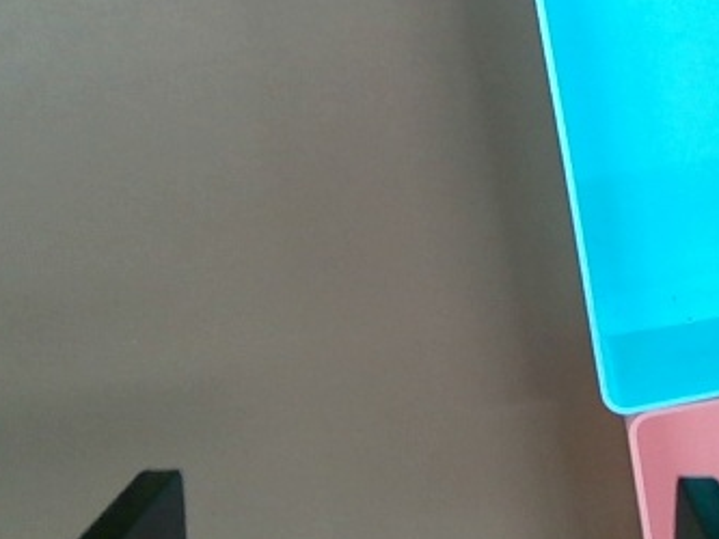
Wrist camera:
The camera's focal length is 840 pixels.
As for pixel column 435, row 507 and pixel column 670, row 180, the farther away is pixel column 435, row 507.
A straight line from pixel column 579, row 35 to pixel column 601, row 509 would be 0.34 m long.
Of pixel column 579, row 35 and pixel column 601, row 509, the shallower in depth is pixel column 579, row 35.
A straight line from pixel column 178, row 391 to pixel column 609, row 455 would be 0.31 m long.
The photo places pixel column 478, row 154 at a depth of 0.55 m.
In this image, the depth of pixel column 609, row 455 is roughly 0.60 m.
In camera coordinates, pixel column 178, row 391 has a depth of 0.63 m.
